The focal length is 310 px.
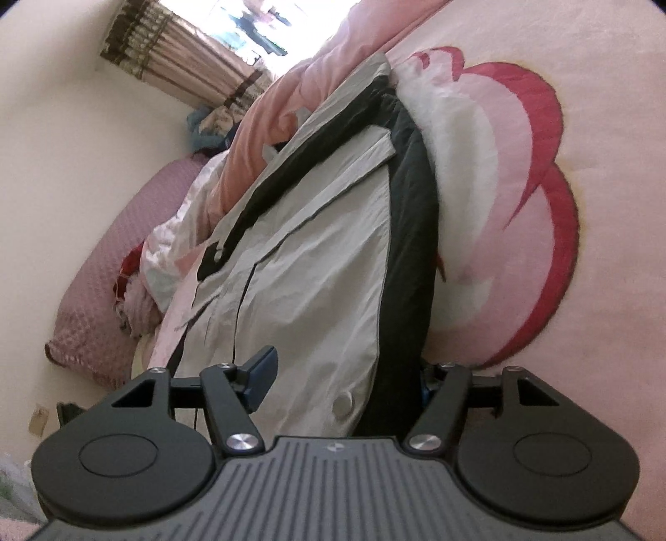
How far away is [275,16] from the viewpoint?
91.26 inches

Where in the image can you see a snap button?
(344, 404)

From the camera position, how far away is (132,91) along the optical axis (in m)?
2.13

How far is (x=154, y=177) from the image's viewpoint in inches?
76.77

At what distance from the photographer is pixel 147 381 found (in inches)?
2.92

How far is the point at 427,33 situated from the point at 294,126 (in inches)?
19.35

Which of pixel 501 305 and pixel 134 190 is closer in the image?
pixel 501 305

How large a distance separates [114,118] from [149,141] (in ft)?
1.48

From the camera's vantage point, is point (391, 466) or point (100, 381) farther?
point (100, 381)

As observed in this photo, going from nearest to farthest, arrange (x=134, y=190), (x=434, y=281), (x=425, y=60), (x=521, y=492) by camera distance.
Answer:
(x=521, y=492)
(x=434, y=281)
(x=425, y=60)
(x=134, y=190)

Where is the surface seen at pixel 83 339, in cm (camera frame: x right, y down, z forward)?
(-122.3, 30.9, 111.6)

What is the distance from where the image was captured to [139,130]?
2.14 m

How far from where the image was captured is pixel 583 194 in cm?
9.0

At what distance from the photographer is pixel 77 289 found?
1.27 meters

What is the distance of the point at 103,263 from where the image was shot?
140.6 cm

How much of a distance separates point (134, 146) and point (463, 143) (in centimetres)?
279.6

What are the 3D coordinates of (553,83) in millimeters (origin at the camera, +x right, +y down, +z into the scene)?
(133, -117, 126)

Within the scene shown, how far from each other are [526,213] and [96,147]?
2811 millimetres
